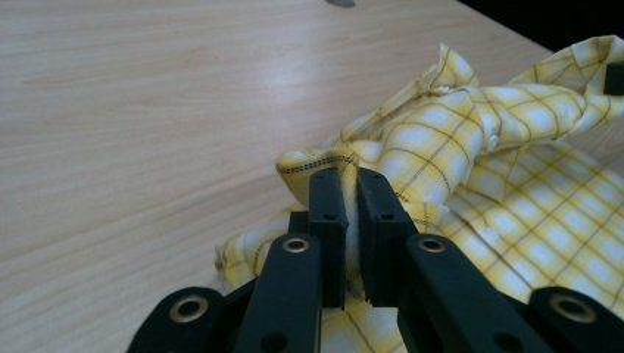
Q: Estimate the camera's range to pixel (142, 103).
Options: 18.1cm | 25.6cm
A: 25.6cm
Q: Give me the range from the camera to pixel (330, 218).
Options: 3.8cm | 17.4cm | 8.1cm | 37.5cm
A: 8.1cm
Q: Give me the depth of pixel (189, 25).
Options: 35.2cm | 155.6cm | 94.8cm | 57.8cm
A: 35.2cm
Q: Please estimate how far pixel (330, 218) lies from pixel (309, 308).
Options: 5.9cm | 3.0cm
A: 3.0cm
Q: Which one is more in the foreground, pixel (330, 222) or pixel (106, 197)?
Options: pixel (330, 222) | pixel (106, 197)
A: pixel (330, 222)
